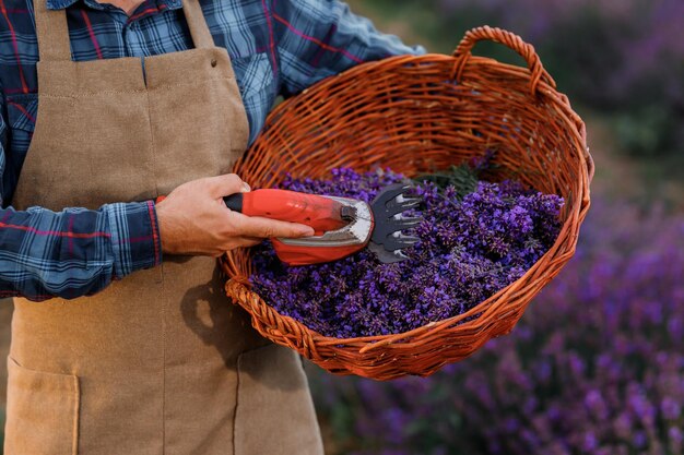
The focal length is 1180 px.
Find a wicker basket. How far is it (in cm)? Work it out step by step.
Position in the image: (414, 144)
Opposite edges: (273, 340), (535, 56)
Size in pixels = √((535 - 273)² + (340 - 56)²) = 386 px
Physical size ≈ 49.4 cm
Distance = focal length · physical size / size in pixels = 1180 · 49.4 / 386 = 151.0 cm
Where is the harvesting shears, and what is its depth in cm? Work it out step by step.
Position in the image: (335, 224)
Opposite edges: (226, 204), (416, 224)
Size in pixels = √((416 - 226)² + (224 - 204)²) = 191 px
Physical size ≈ 21.0 cm
Distance = focal length · physical size / size in pixels = 1180 · 21.0 / 191 = 129.7 cm
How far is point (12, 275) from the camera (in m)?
1.222
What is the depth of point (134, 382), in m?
1.377
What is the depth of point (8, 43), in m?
1.290
